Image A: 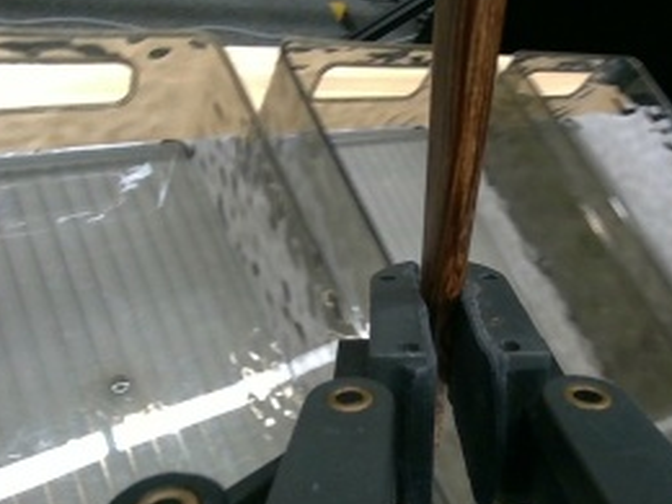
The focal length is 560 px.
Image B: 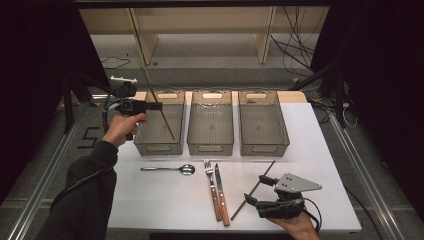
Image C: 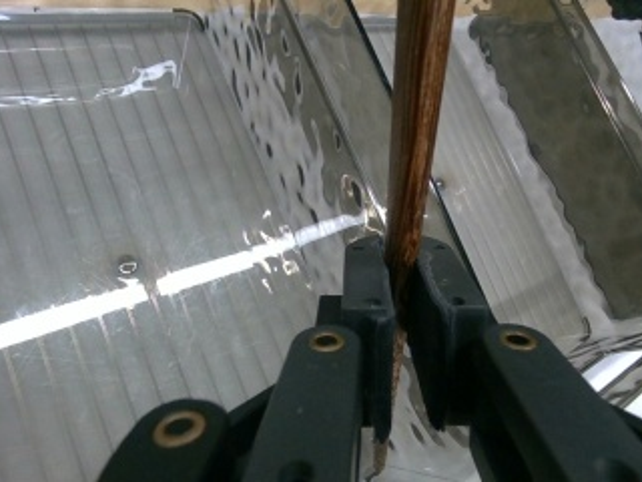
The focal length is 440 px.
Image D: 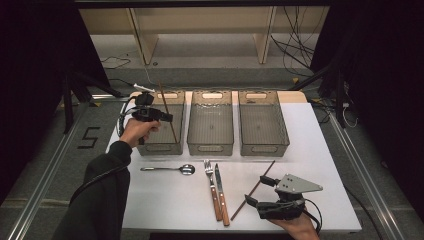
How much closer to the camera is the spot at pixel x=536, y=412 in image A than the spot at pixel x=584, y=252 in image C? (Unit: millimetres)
207
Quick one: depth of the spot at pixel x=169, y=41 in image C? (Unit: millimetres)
232
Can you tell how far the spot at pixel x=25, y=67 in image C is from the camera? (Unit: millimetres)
203
